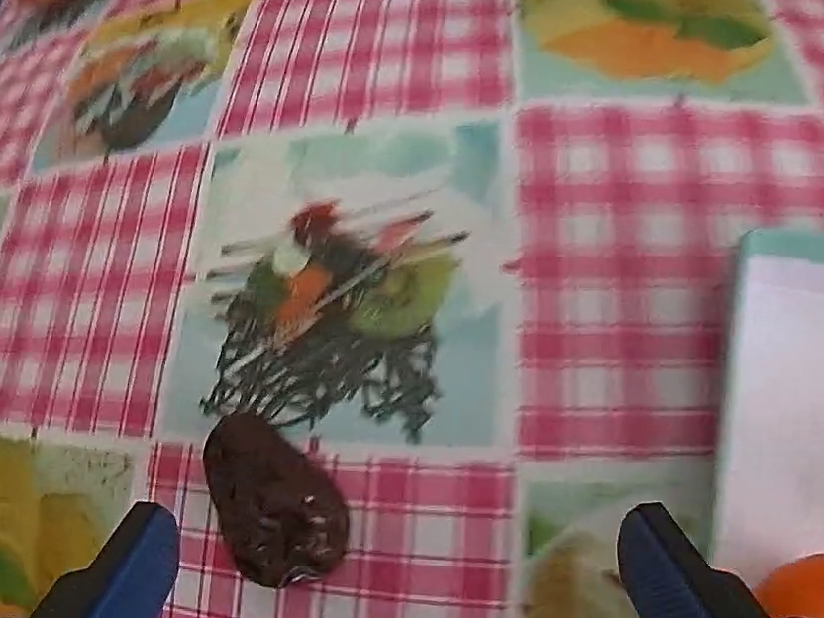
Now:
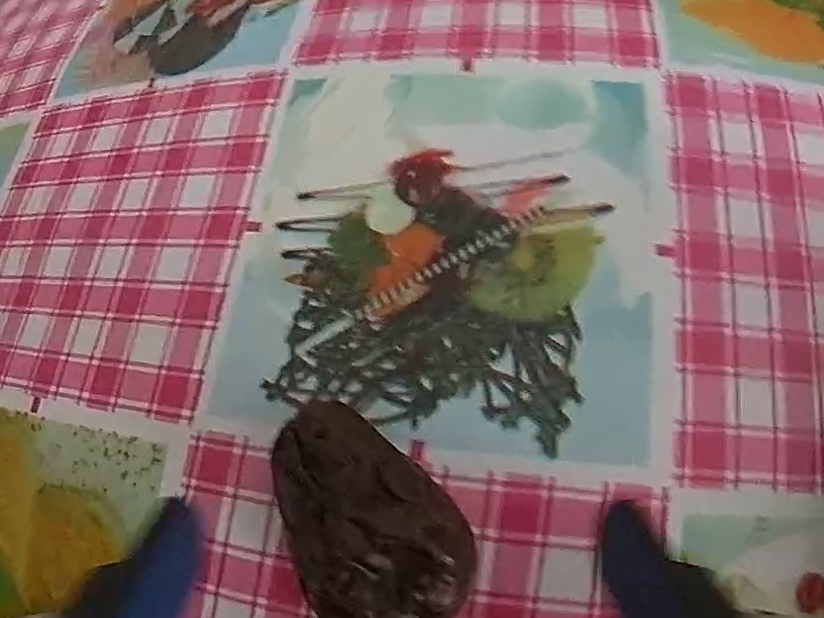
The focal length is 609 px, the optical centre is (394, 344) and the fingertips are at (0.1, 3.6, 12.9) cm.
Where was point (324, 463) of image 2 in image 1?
[234, 454]
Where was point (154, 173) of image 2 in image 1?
[112, 238]
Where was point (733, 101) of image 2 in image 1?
[580, 126]
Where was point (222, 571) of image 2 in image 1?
[179, 548]
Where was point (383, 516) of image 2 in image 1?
[271, 490]
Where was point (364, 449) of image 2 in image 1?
[262, 442]
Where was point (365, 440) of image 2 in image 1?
[264, 436]
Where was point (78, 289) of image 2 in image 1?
[60, 337]
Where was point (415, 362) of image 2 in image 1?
[311, 376]
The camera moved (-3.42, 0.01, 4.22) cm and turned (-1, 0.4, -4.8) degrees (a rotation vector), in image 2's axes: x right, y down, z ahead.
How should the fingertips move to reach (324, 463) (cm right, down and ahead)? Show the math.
Same point in image 1: (234, 454)
Lens distortion: small
Without the rotation = (234, 454) rotated by (1, -0.4, 4.8) degrees = (222, 429)
Disparity in x = 222 - 324 = -102 px
Pixels from centre = 222 - 394 = -172 px
Depth = (focal length × move right - pixels from centre × move ahead) / disparity = (609 × (-3.42) - (-172) × 4.22) / (-102) = (-2082.78 - (-725.84)) / (-102) = -1356.94 / (-102) = 13.3 cm
Right of the camera = (x - centre x) × depth / focal length = (324 - 394) × 13.3 / 609 = -1.5 cm
Down from the camera = (y - centre y) × depth / focal length = (463 - 344) × 13.3 / 609 = 2.6 cm
From the fingertips = (right, down, depth) - fingertips = (-1.5, 2.6, 13.3) - (0.1, 3.6, 12.9) = (-1.6, -1.0, 0.4) cm
Would closing now pinch that exact spot? maybe
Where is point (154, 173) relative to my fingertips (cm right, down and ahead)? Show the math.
Same point in image 1: (112, 238)
Lens distortion: too large to triangulate
Estimated depth ≈ 19.6 cm
Right of the camera ≈ -8.5 cm
Down from the camera ≈ -6.0 cm
From the fingertips = (right, down, depth) - fingertips = (-8.5, -6.0, 19.6) - (0.1, 3.6, 12.9) = (-8.6, -9.6, 6.7) cm
Would closing now pinch that exact spot? no
